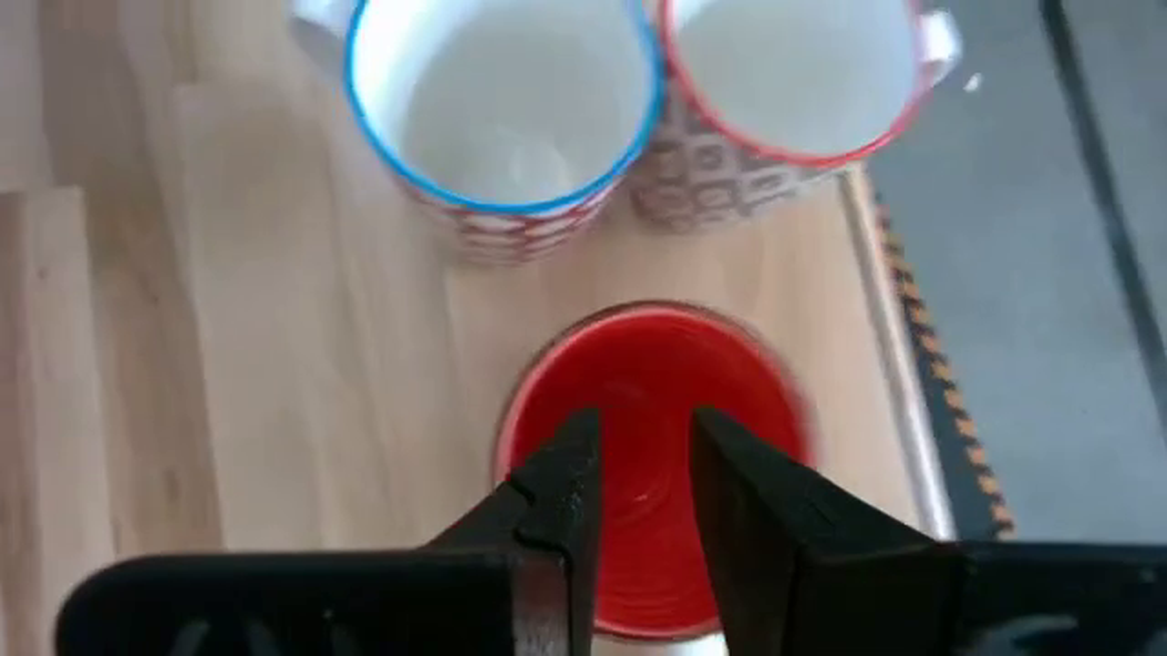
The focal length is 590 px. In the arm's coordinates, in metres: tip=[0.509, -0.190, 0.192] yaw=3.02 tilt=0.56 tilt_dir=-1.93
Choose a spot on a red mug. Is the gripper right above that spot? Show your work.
Red mug: pixel (653, 358)
Going straight down, the gripper lands at: (559, 439)
Error right in the picture ≈ 0.015 m
Error up in the picture ≈ 0.023 m
Picture right, in the arm's axes = (cos(yaw), sin(yaw)) = (cos(3.02), sin(3.02)) = (-0.993, 0.121)
Picture up, in the arm's axes = (-sin(yaw), cos(yaw)) = (-0.121, -0.993)
Move = error right · picture right + error up · picture up = 0.015 · (-0.993, 0.121) + 0.023 · (-0.121, -0.993) = (-0.018, -0.021) m
New position = tip + move = (0.509, -0.190) + (-0.018, -0.021) = (0.491, -0.211) m
Distance to move = √((-0.018)² + (-0.021)²) = 0.028 m
Lined up (within 0.02 m)? 0.028 ≥ 0.02, so no
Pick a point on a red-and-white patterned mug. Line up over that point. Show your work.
Red-and-white patterned mug: pixel (805, 75)
Going straight down, the gripper lands at: (559, 439)
Error right in the picture ≈ 0.062 m
Error up in the picture ≈ 0.111 m
Picture right, in the arm's axes = (cos(yaw), sin(yaw)) = (cos(3.02), sin(3.02)) = (-0.993, 0.121)
Picture up, in the arm's axes = (-sin(yaw), cos(yaw)) = (-0.121, -0.993)
Move = error right · picture right + error up · picture up = 0.062 · (-0.993, 0.121) + 0.111 · (-0.121, -0.993) = (-0.075, -0.103) m
New position = tip + move = (0.509, -0.190) + (-0.075, -0.103) = (0.434, -0.293) m
Distance to move = √((-0.075)² + (-0.103)²) = 0.127 m
Lined up before moving (within 0.02 m)? 0.127 ≥ 0.02, so no
